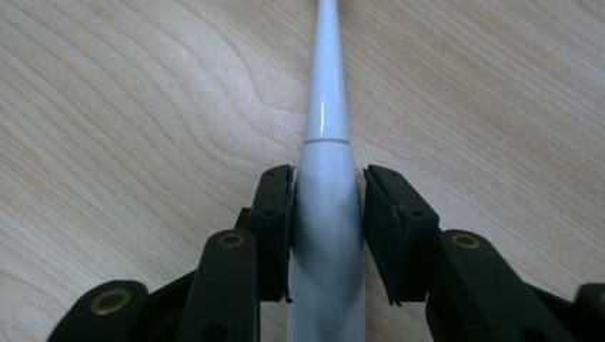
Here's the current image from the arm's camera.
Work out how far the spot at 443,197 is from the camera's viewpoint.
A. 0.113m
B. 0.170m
A
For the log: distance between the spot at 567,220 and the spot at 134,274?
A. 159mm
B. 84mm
A
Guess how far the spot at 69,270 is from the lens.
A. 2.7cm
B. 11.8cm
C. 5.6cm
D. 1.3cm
B
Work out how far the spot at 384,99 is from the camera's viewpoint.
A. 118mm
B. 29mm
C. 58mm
A
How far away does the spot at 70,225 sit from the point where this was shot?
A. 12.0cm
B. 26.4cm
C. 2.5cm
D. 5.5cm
A
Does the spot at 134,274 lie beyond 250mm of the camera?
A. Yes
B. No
B
